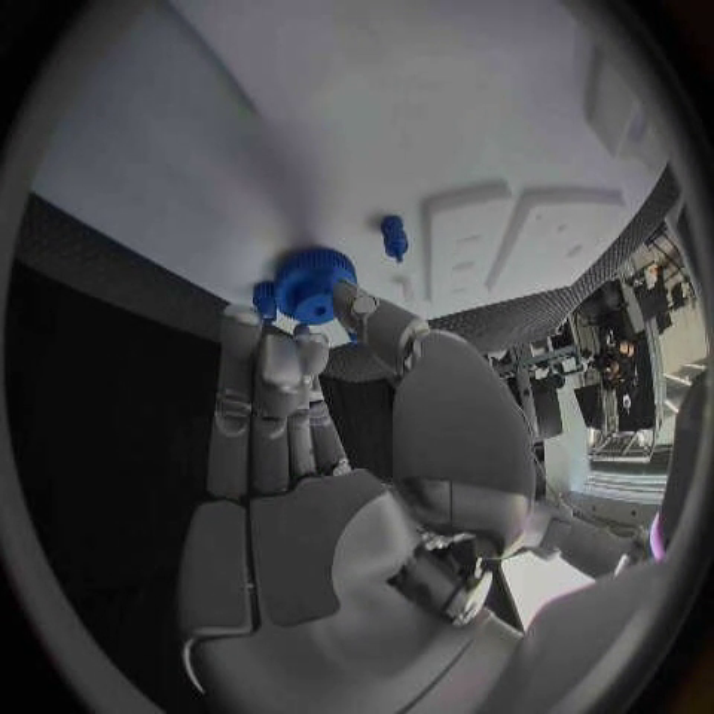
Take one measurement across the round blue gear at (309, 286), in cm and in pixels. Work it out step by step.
Real size ≈ 4.6 cm
Opposite edges: (291, 316), (332, 251)
Size in the image = √((332 - 291)² + (316 - 251)²) = 77 px
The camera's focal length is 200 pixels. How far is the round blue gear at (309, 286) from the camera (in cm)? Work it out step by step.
Depth = focal length · real size / size in the image = 200 · 4.6 / 77 = 11.9 cm
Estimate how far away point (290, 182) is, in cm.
7.6
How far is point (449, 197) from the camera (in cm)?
8.7
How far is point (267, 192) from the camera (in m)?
0.08
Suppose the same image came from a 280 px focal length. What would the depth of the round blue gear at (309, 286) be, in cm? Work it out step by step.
Depth = focal length · real size / size in the image = 280 · 4.6 / 77 = 16.7 cm
